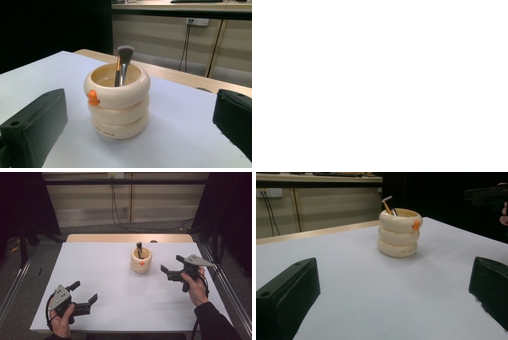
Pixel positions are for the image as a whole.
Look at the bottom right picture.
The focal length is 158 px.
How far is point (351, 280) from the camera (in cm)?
29.1
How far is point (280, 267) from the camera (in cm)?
30.7
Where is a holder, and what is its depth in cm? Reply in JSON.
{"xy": [399, 232], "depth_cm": 34.6}
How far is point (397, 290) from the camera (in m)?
0.275
